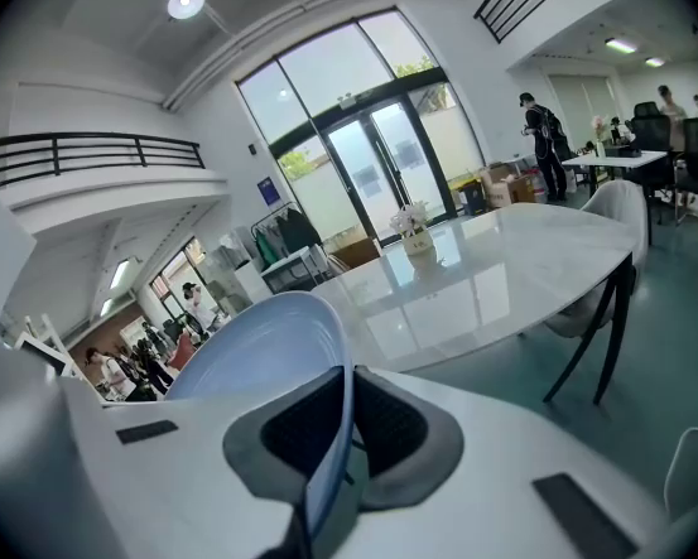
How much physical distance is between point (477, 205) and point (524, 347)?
2.818 metres

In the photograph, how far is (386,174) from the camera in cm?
291.3

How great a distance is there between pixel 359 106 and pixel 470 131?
1.965 meters

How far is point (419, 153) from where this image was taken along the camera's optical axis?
272.4cm

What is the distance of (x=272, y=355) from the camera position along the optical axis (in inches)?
6.86

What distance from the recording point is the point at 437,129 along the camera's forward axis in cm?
251.8

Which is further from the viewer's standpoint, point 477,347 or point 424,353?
point 424,353

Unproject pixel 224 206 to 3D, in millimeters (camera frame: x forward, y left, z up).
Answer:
(2999, 2293, 1323)

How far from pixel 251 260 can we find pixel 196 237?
1626 millimetres

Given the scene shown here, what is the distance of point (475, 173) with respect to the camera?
2690 mm

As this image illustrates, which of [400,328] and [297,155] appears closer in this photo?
[400,328]

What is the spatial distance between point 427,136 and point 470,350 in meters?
3.561

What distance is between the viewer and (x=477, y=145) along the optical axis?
251.4 cm

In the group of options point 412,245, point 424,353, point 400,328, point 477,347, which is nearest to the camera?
point 477,347

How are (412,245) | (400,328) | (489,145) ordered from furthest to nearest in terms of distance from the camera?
(489,145), (412,245), (400,328)

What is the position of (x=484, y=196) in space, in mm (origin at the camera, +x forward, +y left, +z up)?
(2585, -2227, 1363)

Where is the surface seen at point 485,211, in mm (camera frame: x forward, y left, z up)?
(2654, -2268, 1122)

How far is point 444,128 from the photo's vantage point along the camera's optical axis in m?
2.491

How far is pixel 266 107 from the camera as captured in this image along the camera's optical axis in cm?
249.3

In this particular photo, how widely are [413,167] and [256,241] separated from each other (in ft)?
9.572

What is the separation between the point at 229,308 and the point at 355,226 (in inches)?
111.41

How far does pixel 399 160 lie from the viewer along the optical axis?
2811 millimetres
